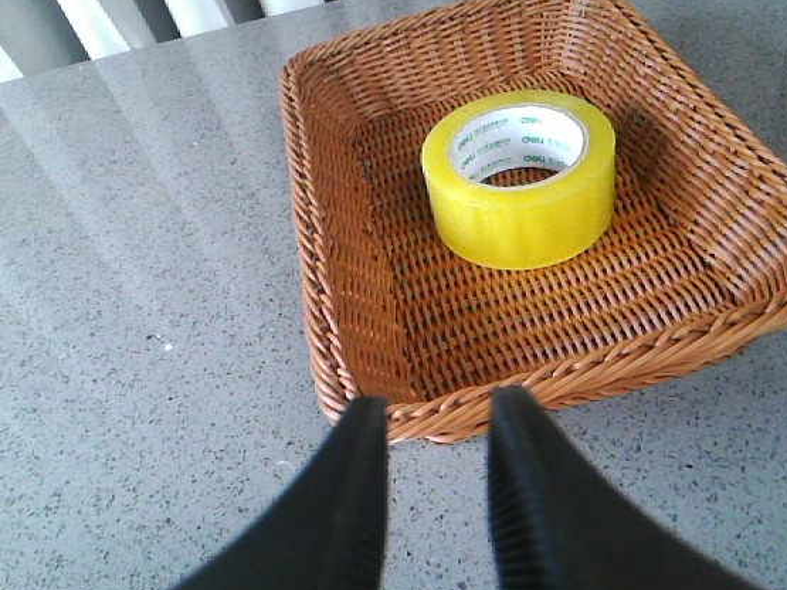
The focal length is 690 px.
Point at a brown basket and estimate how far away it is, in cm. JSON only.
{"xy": [719, 254], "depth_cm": 36.3}
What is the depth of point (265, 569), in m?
0.07
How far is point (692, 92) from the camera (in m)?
0.39
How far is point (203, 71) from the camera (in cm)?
63.2
